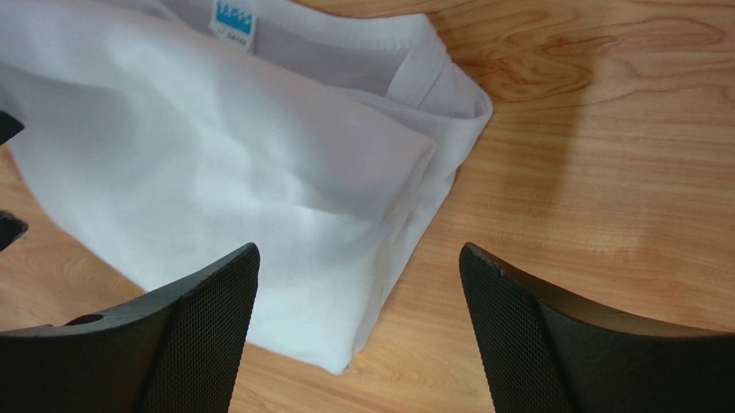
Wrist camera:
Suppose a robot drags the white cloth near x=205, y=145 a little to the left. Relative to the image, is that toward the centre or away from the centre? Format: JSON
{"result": "away from the centre"}
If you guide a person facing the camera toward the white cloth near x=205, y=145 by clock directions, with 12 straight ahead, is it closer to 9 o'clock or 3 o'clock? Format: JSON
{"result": "3 o'clock"}
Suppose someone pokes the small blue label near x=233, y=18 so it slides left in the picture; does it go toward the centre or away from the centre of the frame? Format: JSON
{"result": "away from the centre"}
